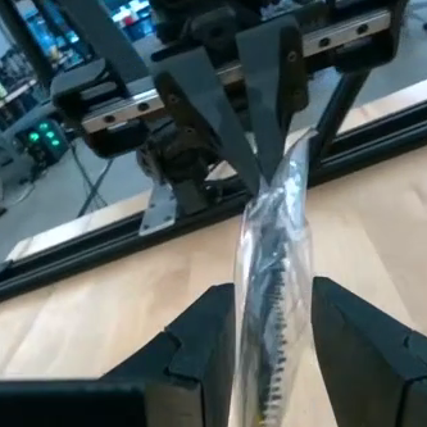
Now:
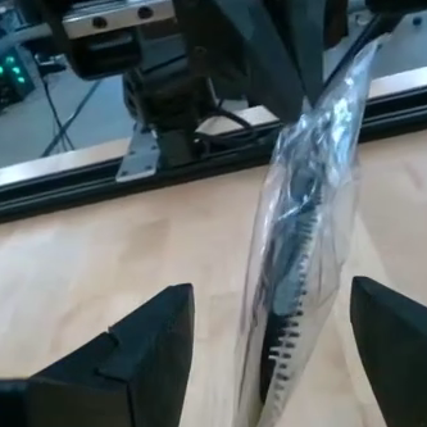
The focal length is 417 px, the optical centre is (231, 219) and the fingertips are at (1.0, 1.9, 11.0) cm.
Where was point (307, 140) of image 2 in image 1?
[267, 210]
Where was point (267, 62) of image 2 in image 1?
[229, 147]
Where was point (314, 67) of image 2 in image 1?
[271, 145]
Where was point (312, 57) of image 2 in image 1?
[267, 137]
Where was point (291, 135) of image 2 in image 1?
[255, 207]
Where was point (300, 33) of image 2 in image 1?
[256, 120]
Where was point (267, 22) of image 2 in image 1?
[230, 113]
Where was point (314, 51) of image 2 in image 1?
[270, 132]
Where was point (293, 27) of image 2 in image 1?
[251, 114]
